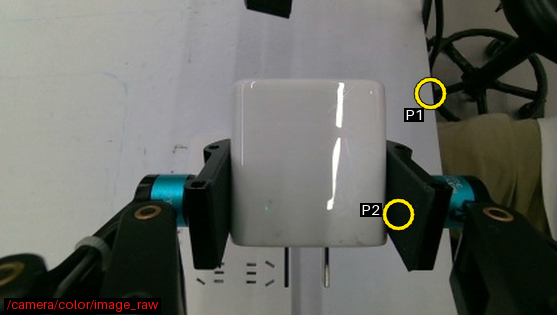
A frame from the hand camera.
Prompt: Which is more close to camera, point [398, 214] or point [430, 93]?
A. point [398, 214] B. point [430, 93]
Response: A. point [398, 214]

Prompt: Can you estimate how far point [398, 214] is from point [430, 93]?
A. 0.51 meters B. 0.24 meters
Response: B. 0.24 meters

